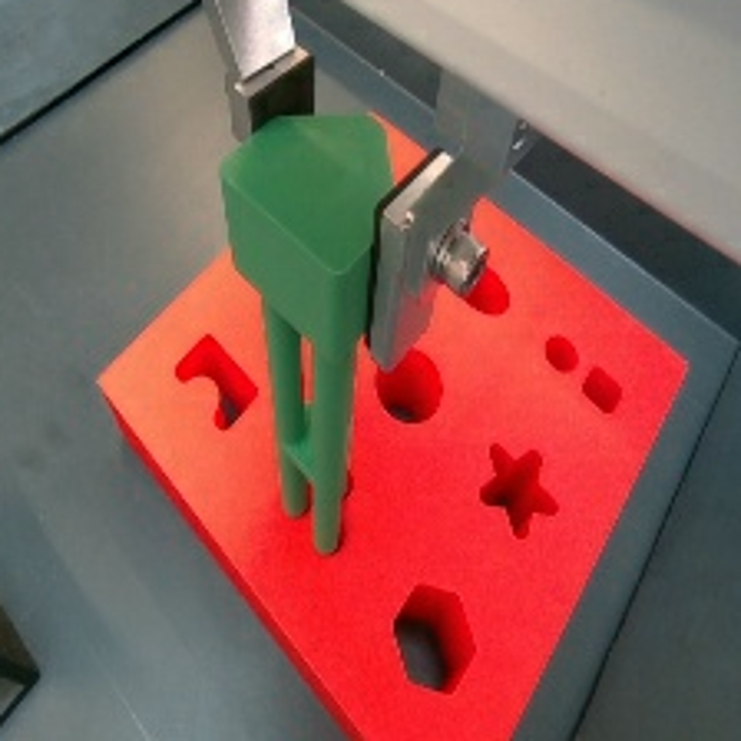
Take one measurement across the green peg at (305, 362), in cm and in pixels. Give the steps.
True size ≈ 14.0 cm
Edge pixels: (305, 117), (305, 507)
Size in the image = 507 − 117 = 390 px
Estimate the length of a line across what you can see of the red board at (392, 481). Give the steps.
True size ≈ 23.3 cm
Edge pixels: (261, 613), (589, 285)
Size in the image = √((589 − 261)² + (613 − 285)²) = 464 px
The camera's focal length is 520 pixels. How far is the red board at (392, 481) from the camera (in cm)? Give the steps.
Depth = focal length × true size ÷ size in the image = 520 × 23.3 ÷ 464 = 26.1 cm
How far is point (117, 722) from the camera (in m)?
0.255
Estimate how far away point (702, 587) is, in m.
0.260
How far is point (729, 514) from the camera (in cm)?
27.6
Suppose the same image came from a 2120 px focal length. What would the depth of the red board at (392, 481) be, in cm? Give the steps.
Depth = focal length × true size ÷ size in the image = 2120 × 23.3 ÷ 464 = 106.5 cm
